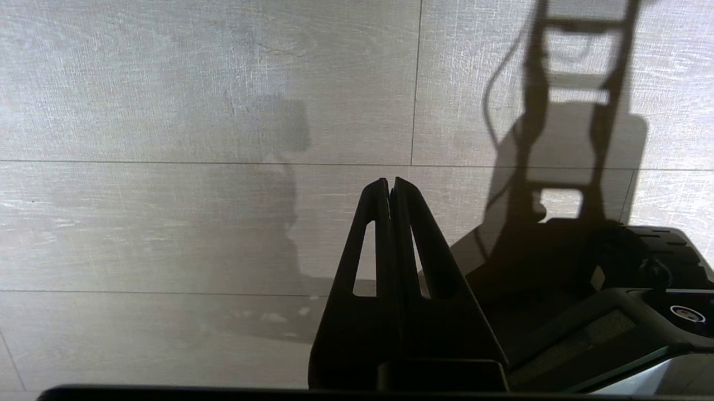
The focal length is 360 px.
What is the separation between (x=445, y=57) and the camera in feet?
1.333

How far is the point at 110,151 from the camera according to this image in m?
0.452

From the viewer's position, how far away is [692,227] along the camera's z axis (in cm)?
47.7

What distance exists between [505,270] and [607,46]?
296mm

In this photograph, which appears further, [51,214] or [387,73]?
[51,214]

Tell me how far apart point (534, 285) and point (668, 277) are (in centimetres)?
16.8

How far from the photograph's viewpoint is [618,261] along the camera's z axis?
1.365ft

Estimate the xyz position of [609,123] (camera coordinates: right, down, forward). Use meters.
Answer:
(0.299, -0.096, 0.430)

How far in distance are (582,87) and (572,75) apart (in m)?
0.019

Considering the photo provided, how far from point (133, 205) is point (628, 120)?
62.9 cm

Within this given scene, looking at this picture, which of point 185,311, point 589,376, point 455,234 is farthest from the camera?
point 185,311

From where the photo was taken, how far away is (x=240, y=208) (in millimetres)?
477

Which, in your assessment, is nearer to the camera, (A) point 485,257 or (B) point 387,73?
(B) point 387,73

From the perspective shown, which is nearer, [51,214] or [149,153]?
[149,153]

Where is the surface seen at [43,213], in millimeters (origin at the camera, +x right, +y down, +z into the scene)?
(-425, 12, 485)

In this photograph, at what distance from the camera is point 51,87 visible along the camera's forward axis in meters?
0.425

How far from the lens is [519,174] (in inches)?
17.89

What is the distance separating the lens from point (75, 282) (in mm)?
526

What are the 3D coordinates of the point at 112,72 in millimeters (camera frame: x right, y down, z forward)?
(-285, -153, 417)

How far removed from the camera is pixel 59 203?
480 mm

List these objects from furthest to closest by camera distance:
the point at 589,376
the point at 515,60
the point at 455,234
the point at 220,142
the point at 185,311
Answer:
the point at 185,311 > the point at 455,234 > the point at 220,142 > the point at 515,60 > the point at 589,376

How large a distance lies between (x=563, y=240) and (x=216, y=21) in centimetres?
50.6

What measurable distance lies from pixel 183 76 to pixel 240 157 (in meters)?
0.111
